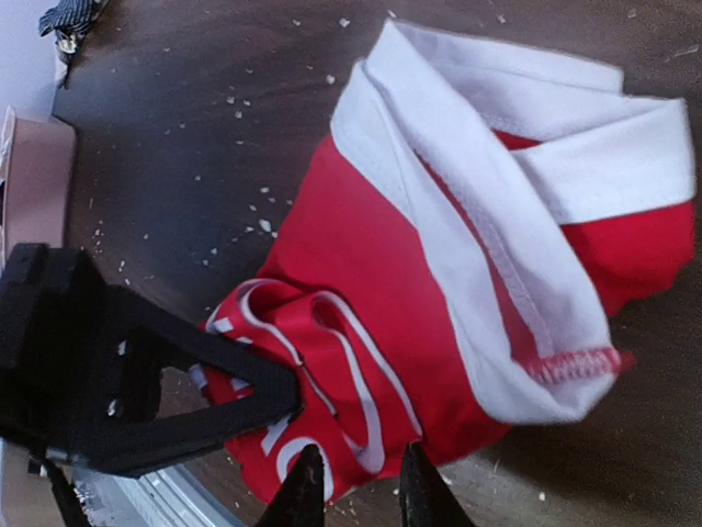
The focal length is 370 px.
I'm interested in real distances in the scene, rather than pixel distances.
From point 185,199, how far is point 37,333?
12.0 centimetres

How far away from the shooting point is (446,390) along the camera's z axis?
96 mm

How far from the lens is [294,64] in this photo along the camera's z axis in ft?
0.463

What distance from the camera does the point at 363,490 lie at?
0.437 ft

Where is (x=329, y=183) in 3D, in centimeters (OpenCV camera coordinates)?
(-0.8, -2.3, 11.2)

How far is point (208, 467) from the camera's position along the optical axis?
199 mm

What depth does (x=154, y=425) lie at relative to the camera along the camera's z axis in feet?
0.323

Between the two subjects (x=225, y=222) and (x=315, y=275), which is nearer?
(x=315, y=275)

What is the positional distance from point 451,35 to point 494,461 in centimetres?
13.9

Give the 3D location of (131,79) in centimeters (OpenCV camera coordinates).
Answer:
(-18.5, -14.8, 24.2)

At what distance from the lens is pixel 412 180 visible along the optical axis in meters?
0.085

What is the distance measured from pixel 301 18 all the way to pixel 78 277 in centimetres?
13.6

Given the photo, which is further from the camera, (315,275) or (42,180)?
(42,180)

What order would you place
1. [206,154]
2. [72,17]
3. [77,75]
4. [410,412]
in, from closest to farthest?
[410,412], [206,154], [72,17], [77,75]

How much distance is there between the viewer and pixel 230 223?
167 mm

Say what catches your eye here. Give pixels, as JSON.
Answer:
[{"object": "red briefs", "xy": [439, 275]}]

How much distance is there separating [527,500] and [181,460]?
0.119 m

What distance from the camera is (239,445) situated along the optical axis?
0.114m
